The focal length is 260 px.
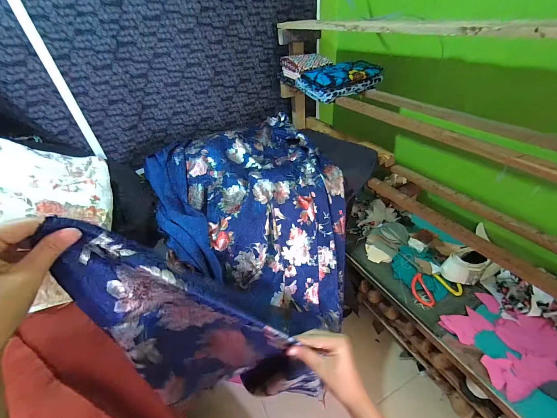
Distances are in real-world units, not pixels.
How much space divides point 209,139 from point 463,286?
3.224ft

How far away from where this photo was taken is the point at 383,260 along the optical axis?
917mm

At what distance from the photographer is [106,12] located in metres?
0.83

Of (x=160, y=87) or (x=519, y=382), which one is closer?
(x=519, y=382)

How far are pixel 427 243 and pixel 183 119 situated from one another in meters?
1.09

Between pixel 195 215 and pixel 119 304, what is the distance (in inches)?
17.67

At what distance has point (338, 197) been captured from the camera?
883 millimetres

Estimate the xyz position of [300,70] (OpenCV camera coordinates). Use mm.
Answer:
(87, -534, 1004)

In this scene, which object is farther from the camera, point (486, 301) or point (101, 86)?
point (101, 86)

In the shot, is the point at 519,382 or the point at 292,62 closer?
the point at 519,382

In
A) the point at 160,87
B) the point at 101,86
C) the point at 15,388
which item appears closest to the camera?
the point at 15,388

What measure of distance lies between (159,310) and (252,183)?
0.54 meters

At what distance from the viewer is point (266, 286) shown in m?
0.77

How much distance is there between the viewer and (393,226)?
0.98m

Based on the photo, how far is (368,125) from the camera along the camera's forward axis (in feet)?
5.00

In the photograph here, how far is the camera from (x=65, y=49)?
0.81 m

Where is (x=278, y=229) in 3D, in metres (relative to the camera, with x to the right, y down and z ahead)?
(-0.001, 0.065, 0.807)

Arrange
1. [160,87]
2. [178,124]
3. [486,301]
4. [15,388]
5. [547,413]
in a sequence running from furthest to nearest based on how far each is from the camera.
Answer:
[178,124] → [160,87] → [486,301] → [547,413] → [15,388]

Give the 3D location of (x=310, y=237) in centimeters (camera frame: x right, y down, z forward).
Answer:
(10.4, 9.4, 84.1)

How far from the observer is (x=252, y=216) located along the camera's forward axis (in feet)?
2.48

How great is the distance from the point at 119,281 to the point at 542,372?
93.0cm

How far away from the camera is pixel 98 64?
87.5cm

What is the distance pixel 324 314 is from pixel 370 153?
0.61 meters
